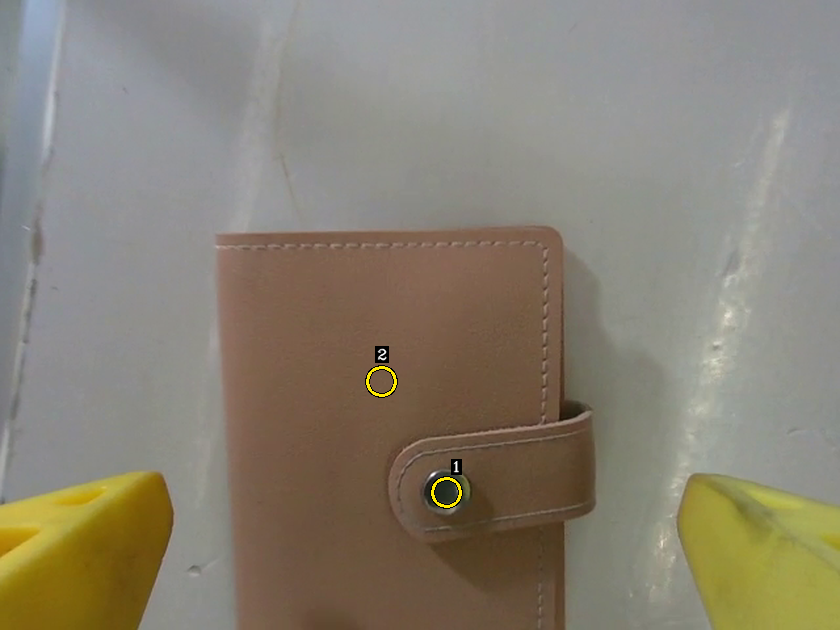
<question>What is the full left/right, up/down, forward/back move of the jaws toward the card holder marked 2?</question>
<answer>0.9 cm left, 1.4 cm up and 1.7 cm forward to get there.</answer>
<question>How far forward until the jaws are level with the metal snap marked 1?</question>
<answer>It's 0.6 cm.</answer>
